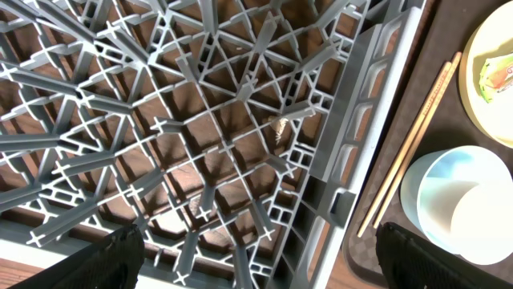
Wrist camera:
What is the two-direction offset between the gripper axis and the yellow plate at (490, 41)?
284 mm to the right and 47 mm up
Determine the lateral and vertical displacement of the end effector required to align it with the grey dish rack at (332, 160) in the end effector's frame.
73 mm to the right and 54 mm down
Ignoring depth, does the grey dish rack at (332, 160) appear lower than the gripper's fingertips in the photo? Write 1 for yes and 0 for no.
0
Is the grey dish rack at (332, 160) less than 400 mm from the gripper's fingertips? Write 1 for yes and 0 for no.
1
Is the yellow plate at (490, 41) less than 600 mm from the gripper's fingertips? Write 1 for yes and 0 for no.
1
